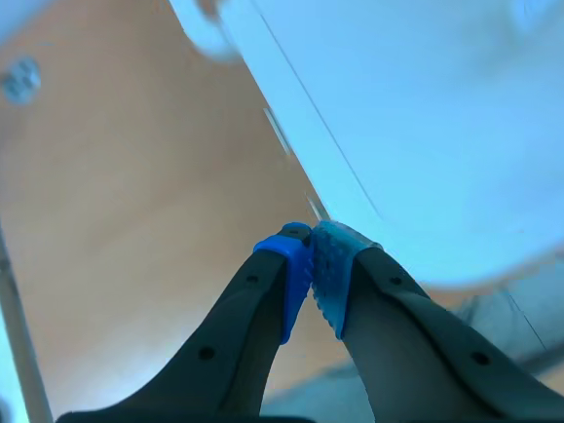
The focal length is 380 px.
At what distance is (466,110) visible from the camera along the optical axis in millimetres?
180

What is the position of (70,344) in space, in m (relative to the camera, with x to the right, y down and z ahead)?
(-0.271, 0.171, 0.478)

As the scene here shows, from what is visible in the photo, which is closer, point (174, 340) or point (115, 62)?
point (174, 340)

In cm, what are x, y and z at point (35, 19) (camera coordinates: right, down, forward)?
(-39.7, -31.0, 61.7)

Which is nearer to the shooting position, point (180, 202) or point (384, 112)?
point (384, 112)

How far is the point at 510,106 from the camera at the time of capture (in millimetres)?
175

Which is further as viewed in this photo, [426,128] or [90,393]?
[90,393]

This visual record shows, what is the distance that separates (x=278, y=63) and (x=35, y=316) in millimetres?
495

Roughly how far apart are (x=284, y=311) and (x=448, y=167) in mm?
112

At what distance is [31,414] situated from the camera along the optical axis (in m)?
0.471

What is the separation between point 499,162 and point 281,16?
0.140m

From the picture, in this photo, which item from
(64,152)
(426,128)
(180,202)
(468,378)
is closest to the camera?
(468,378)

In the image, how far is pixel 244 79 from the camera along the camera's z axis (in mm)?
484

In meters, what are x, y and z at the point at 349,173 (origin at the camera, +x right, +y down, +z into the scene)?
(0.033, -0.018, 0.189)

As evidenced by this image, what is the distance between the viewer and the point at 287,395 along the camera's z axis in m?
0.411

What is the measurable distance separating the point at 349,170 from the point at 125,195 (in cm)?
39.0

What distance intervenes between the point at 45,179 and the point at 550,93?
59.5cm

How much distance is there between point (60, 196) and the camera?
0.532m

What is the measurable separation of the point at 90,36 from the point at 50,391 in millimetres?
502

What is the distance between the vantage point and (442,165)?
178mm

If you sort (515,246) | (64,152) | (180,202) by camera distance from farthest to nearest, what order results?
1. (64,152)
2. (180,202)
3. (515,246)

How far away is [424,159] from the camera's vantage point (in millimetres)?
181

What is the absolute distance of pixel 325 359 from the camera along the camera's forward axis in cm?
40.3
